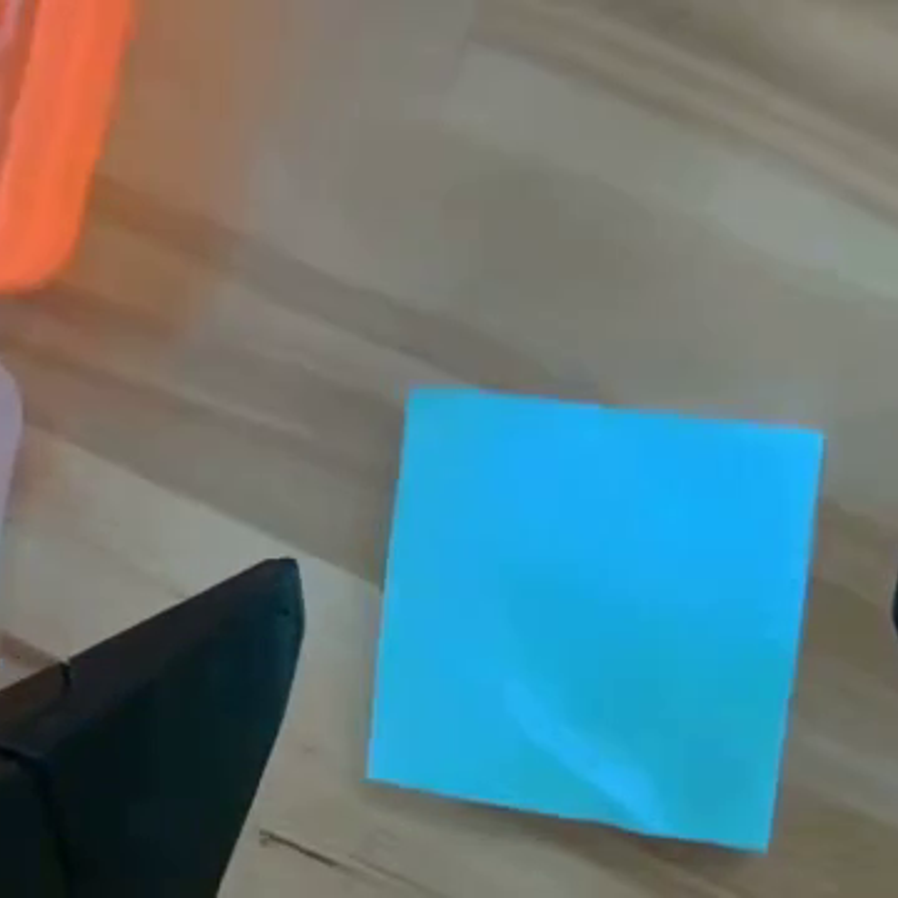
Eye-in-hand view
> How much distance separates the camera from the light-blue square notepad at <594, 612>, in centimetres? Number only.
15.1
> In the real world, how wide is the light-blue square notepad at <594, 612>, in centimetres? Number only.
7.8
